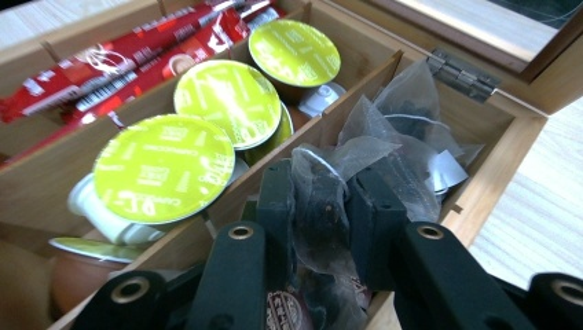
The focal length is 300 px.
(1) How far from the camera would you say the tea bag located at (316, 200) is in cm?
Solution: 8.9 cm
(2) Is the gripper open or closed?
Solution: The gripper is partly open, with its fingers on either side of a sheer bag.
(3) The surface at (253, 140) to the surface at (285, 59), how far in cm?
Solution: 5.0 cm
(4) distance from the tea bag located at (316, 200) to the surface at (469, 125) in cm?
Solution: 12.0 cm
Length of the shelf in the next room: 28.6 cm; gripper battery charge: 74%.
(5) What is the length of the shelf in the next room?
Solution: 28.6 cm
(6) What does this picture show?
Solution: It shows a black gripper reaching into a divided wooden box of green-lidded capsules, red stick packets and sheer mesh bags.
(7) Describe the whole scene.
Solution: A wooden box with dividers sits open on a pale wood-grain surface, holding red stick packets, capsules with lime-green lids and sheer mesh bags with dark contents. A black gripper reaches in from the bottom of the view, with its fingers around one of the mesh bags. The box's lid is attached with a metal hinge at the upper right.
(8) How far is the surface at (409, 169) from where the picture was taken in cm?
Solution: 11.4 cm
